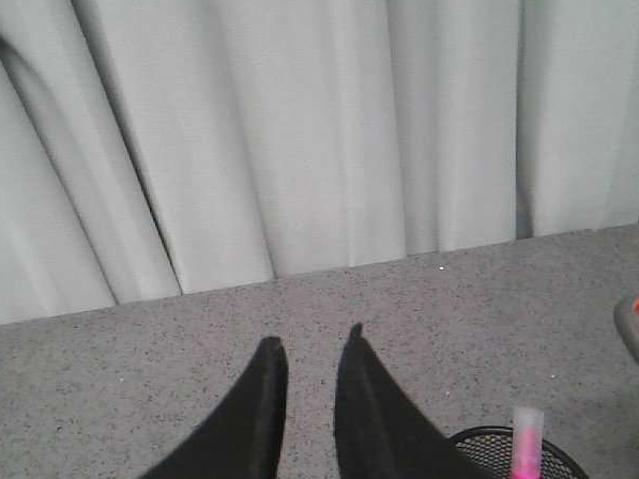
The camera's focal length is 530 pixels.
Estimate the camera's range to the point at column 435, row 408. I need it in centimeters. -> Approximately 44.5 cm.
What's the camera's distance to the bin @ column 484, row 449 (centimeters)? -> Approximately 31.8 cm.
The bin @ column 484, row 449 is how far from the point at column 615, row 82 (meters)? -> Approximately 0.405 m.
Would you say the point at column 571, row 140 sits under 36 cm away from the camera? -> No.
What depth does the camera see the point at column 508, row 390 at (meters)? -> Approximately 0.454 m.
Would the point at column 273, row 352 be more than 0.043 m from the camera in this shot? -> Yes.
